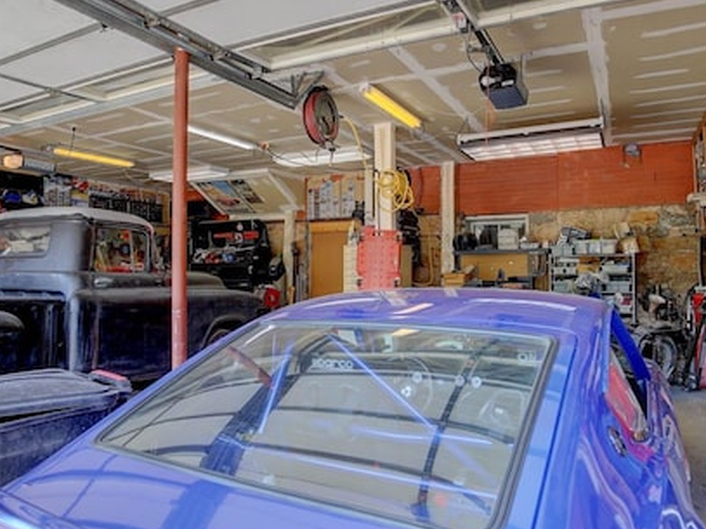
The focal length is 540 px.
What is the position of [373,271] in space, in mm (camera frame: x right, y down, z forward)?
(253, 83, 6521)

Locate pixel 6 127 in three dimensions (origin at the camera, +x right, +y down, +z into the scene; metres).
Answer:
(-4.51, -1.78, 6.97)

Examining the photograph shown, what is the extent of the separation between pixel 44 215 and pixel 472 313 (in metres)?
4.16

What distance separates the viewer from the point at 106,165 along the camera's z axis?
375 inches

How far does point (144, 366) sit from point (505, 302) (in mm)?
3505

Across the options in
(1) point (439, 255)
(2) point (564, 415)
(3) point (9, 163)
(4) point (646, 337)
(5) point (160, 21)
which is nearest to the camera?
(2) point (564, 415)

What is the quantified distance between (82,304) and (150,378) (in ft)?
3.15

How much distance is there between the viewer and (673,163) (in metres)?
8.02

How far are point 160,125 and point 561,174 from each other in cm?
616

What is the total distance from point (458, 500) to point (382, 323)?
0.59 meters

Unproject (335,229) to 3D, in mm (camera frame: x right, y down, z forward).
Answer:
(-346, -694, 10719)

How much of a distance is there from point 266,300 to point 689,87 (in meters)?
7.13

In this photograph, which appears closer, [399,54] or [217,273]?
[399,54]

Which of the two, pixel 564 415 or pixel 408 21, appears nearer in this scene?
pixel 564 415

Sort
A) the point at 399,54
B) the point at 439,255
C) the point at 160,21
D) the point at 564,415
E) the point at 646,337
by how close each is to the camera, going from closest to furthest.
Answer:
the point at 564,415 < the point at 160,21 < the point at 399,54 < the point at 646,337 < the point at 439,255

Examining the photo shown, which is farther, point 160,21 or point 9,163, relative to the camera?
point 9,163

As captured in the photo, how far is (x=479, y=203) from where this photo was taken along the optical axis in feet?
30.8

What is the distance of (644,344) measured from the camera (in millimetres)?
6086

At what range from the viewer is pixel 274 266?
1094cm

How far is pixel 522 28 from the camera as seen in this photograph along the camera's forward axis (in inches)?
170

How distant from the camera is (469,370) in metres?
1.68

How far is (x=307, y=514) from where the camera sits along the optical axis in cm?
99

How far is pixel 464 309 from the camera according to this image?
5.30 feet
